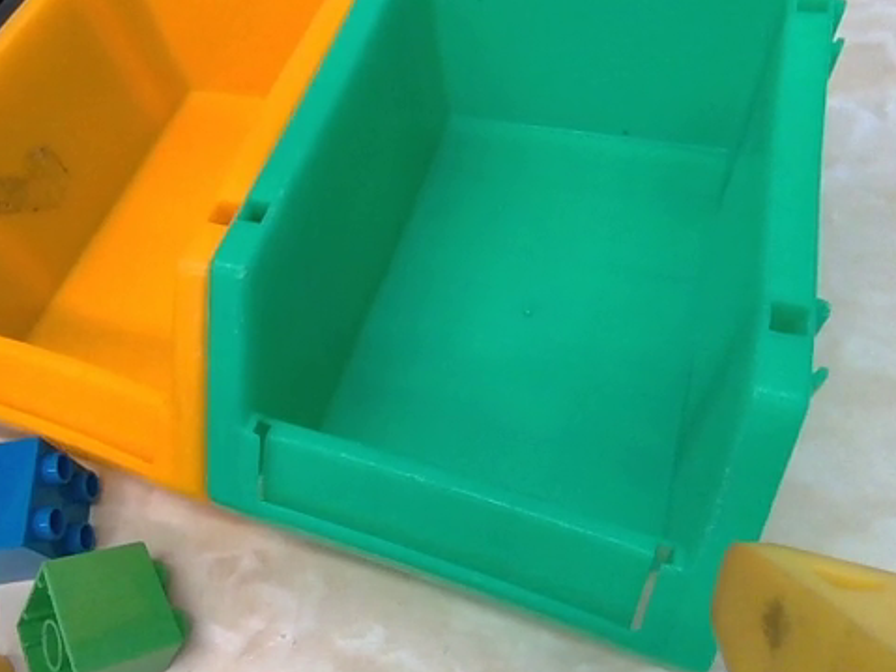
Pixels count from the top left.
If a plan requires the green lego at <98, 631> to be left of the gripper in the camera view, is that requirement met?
yes
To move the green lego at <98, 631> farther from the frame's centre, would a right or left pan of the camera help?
right
